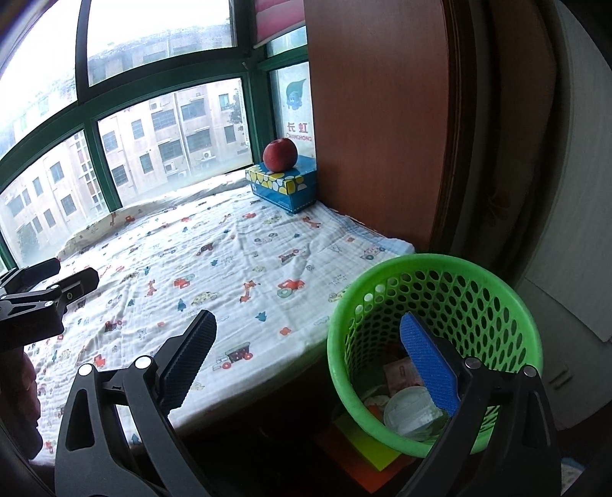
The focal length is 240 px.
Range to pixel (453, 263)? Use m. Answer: 0.293 m
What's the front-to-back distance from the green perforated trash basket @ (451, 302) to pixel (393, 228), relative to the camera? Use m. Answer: 0.101 m
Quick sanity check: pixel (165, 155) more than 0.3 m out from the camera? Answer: yep
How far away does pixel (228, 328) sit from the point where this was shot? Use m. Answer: 0.303 m
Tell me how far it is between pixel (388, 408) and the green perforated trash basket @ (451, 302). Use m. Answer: 0.195 m
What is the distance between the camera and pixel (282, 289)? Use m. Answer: 0.356 m
